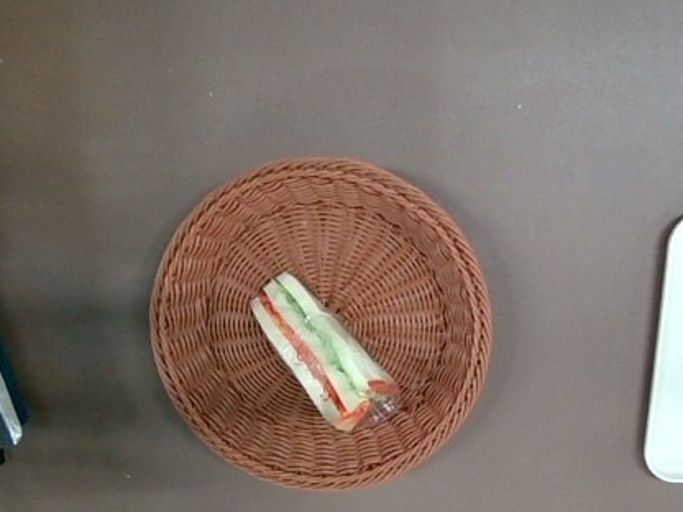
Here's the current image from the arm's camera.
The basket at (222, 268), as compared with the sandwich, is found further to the left in the image.
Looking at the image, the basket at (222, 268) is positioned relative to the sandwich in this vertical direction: up.
